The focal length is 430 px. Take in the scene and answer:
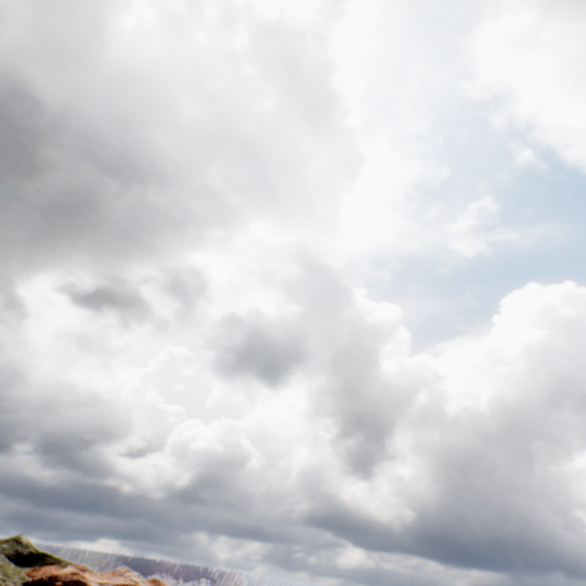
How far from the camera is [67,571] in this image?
39338mm

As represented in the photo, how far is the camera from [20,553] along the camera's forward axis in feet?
173

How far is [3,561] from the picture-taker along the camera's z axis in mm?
37173

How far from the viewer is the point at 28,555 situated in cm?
5286
